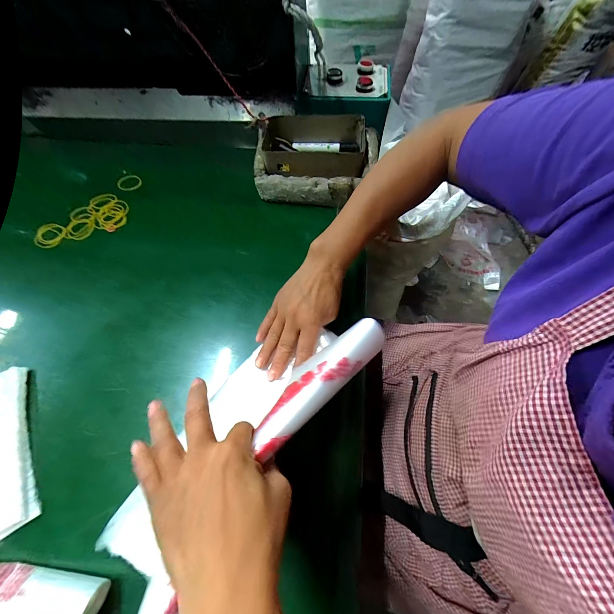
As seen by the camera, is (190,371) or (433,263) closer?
(190,371)

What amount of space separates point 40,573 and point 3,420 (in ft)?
0.574

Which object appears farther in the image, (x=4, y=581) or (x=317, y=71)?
(x=317, y=71)

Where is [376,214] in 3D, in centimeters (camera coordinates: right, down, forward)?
(8.2, -10.9, 32.7)

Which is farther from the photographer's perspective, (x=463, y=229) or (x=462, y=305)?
(x=463, y=229)

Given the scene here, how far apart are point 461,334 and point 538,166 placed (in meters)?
0.277

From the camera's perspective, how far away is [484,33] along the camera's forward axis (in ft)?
3.068

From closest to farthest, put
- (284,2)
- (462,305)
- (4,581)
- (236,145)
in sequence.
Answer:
1. (4,581)
2. (284,2)
3. (236,145)
4. (462,305)

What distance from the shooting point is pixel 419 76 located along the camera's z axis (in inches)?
44.36

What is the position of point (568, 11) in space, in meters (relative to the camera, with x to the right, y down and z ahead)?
(1.082, -1.222, 1.146)

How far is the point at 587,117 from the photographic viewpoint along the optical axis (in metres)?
0.192

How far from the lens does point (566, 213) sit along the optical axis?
20.4cm

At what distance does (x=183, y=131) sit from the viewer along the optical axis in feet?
1.807

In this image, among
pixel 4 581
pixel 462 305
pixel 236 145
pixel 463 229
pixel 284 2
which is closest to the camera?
pixel 4 581

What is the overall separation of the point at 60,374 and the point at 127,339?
3.65 inches

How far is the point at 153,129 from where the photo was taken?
550mm

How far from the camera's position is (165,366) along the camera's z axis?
367mm

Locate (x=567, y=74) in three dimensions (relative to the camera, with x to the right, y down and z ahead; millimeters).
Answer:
(1088, -972, 1155)

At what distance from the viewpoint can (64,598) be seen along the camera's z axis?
0.253 meters

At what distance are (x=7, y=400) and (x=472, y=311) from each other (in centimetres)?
127.6

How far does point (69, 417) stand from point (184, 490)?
268mm

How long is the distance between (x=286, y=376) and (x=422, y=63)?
1511mm

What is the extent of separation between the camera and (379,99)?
1.556 ft
